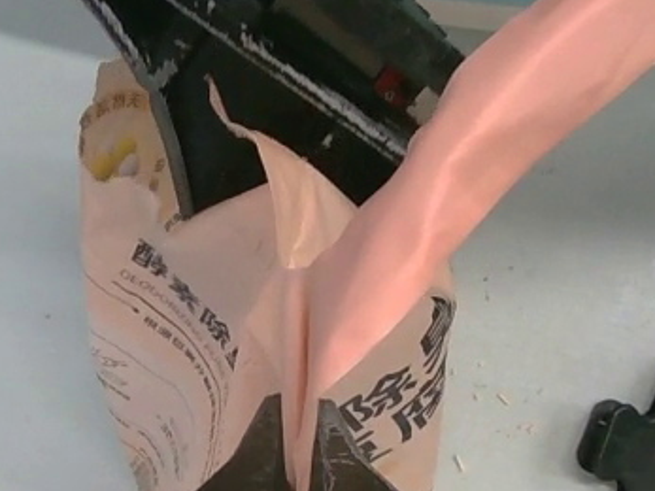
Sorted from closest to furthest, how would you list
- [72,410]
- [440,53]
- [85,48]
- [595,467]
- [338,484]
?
[338,484] → [440,53] → [595,467] → [72,410] → [85,48]

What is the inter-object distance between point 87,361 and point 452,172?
354 millimetres

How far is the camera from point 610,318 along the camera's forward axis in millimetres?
363

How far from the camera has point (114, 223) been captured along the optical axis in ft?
0.68

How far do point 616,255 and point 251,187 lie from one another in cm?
24.9

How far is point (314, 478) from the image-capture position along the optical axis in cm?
9.8

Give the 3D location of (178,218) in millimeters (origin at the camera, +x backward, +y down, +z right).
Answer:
(-192, -7, -39)

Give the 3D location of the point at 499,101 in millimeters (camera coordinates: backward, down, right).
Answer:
(-95, -18, 21)

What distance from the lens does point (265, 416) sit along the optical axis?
0.13 metres

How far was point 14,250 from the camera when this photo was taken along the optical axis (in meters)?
0.43

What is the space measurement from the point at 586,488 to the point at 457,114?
12.03 inches

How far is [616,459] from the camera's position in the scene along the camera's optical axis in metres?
0.34

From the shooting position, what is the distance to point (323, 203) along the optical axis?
143mm

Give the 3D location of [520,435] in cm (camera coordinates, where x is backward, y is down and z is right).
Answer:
(-36.0, 9.4, 9.5)

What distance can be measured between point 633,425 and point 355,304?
285 mm

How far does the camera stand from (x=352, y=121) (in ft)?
0.55

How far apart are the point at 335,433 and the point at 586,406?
27.2cm

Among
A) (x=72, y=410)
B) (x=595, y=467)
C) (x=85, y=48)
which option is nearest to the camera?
(x=595, y=467)

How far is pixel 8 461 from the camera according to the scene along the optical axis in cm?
40.6

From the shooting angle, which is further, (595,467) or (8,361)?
(8,361)

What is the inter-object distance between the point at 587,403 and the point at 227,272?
248 mm

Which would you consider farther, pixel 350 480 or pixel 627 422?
pixel 627 422

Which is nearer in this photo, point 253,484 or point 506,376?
point 253,484
